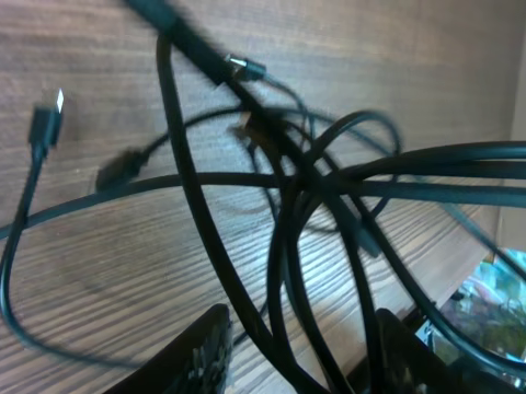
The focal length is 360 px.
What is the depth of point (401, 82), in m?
0.384
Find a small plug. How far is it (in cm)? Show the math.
Pixel: (121, 169)
Edge pixels: (96, 187), (143, 155)
Size in pixels = √((143 − 96)² + (187 − 155)²) = 57 px
True size ≈ 2.9 cm
Depth = focal length × true size / size in pixels = 360 × 2.9 / 57 = 18.3 cm
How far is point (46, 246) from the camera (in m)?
0.167
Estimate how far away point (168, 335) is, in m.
0.226
